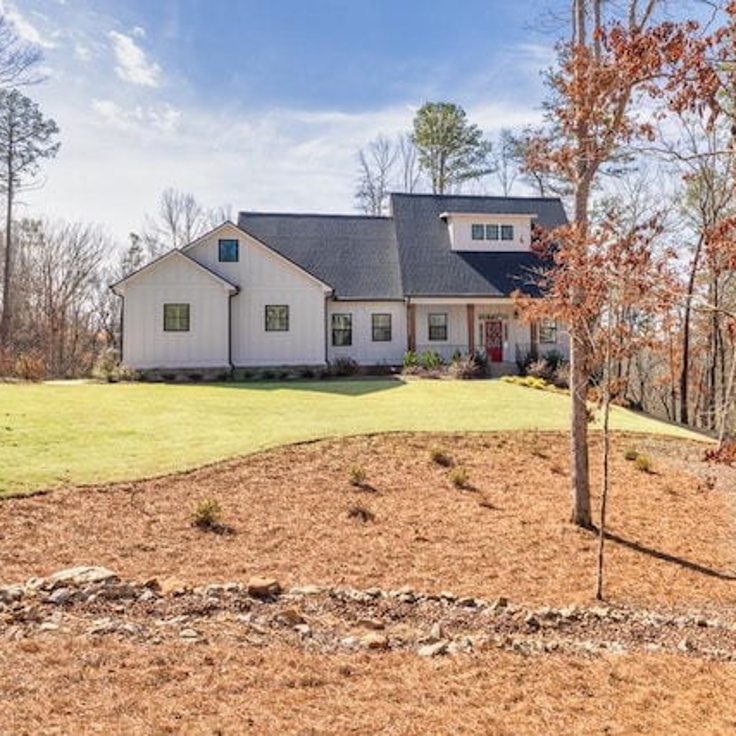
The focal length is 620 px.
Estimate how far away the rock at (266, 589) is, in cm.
582.0
